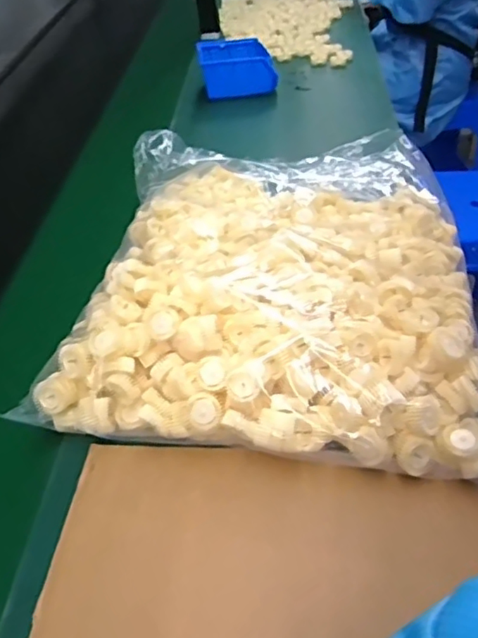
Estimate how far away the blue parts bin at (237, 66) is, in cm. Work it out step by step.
Edges: (200, 69), (276, 69)
Actual span ≈ 14.2 cm
Span in pixels = 276 − 200 = 76 px
Focal length ≈ 560 px
Depth = focal length × actual span / span in pixels = 560 × 14.2 / 76 = 104.6 cm
